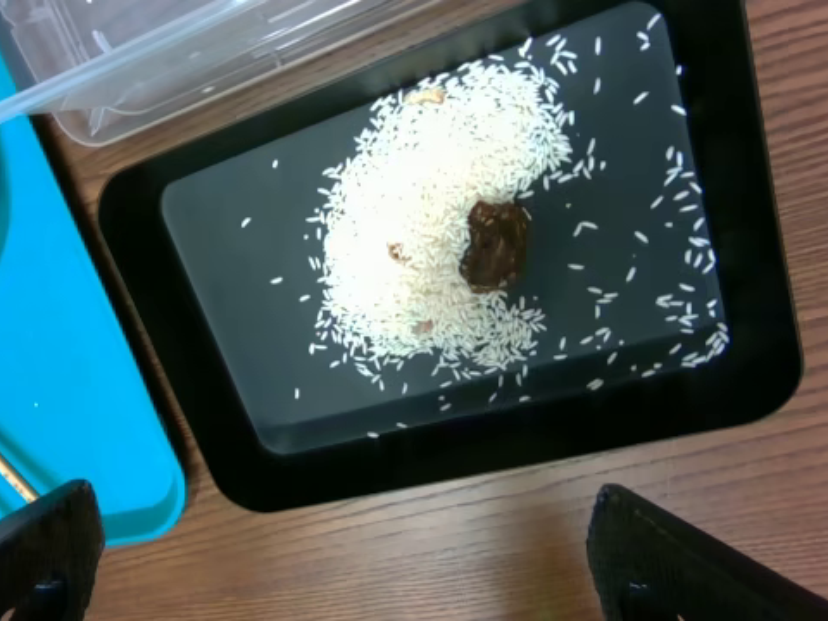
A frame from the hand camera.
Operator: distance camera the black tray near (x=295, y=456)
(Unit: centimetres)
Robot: 32.4 cm
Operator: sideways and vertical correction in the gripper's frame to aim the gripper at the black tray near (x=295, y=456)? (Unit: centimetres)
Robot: left 2.8 cm, down 14.1 cm
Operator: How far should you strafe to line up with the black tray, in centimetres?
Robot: left 2.8 cm
